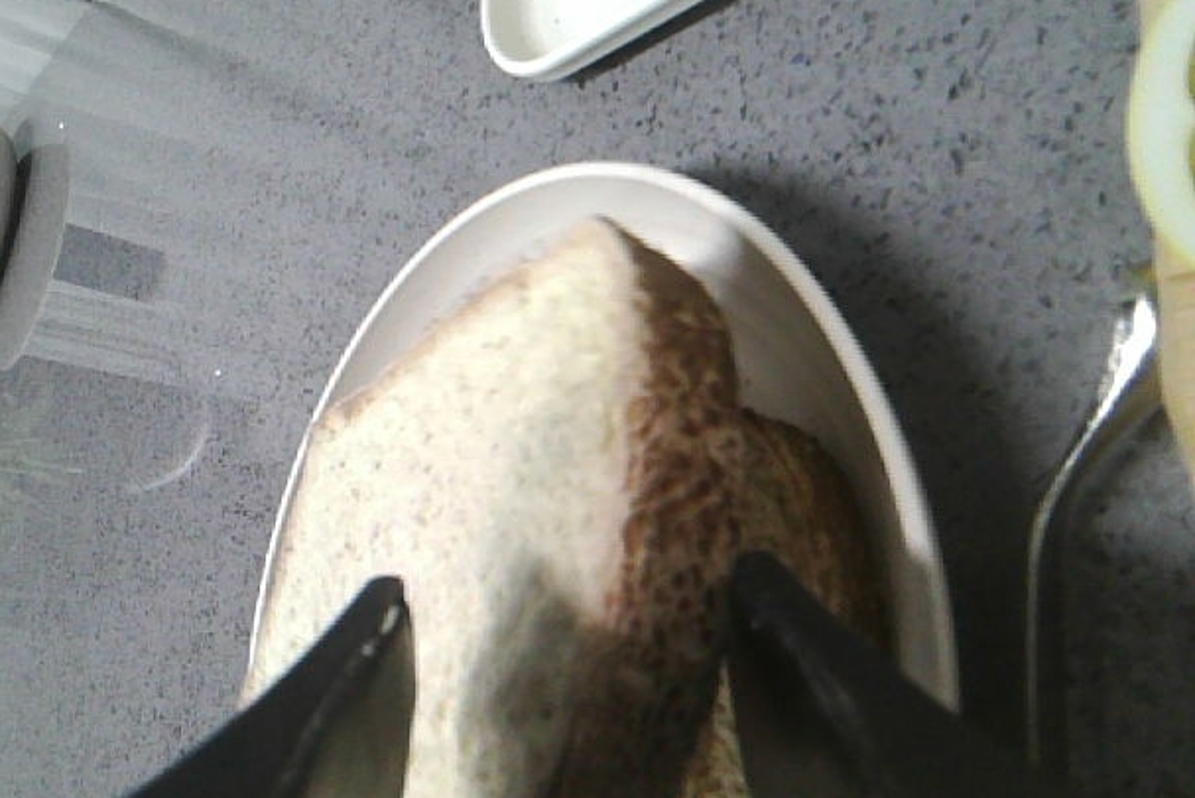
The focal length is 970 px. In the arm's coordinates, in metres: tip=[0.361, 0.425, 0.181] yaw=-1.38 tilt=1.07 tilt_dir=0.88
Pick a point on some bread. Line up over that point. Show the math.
Bread: at (487, 554)
Where the gripper would land: (584, 639)
Error right in the picture ≈ -0.024 m
Error up in the picture ≈ 0.015 m
Picture right, in the arm's axes = (cos(yaw), sin(yaw)) = (cos(-1.38), sin(-1.38)) = (0.190, -0.982)
Picture up, in the arm's axes = (-sin(yaw), cos(yaw)) = (0.982, 0.190)
Move = error right · picture right + error up · picture up = -0.024 · (0.190, -0.982) + 0.015 · (0.982, 0.190) = (0.010, 0.026) m
New position = tip + move = (0.361, 0.425) + (0.010, 0.026) = (0.371, 0.451) m
Length of the move = √(0.010² + 0.026²) = 0.028 m
Already lined up (within 0.02 m)? 0.028 ≥ 0.02, so no
